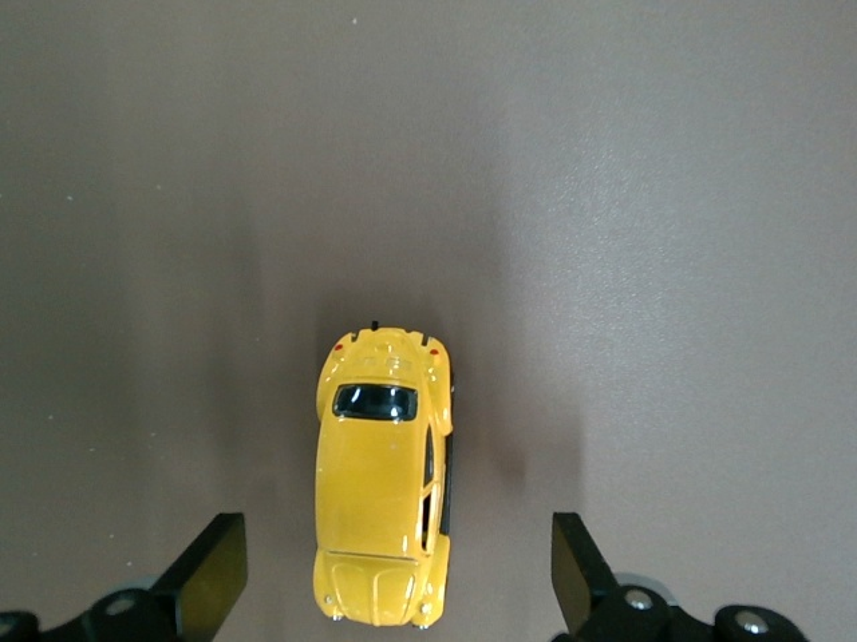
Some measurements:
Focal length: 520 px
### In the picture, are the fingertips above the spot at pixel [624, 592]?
yes

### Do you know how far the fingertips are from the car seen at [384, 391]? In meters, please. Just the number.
0.043

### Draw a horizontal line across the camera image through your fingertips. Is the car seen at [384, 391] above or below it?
above

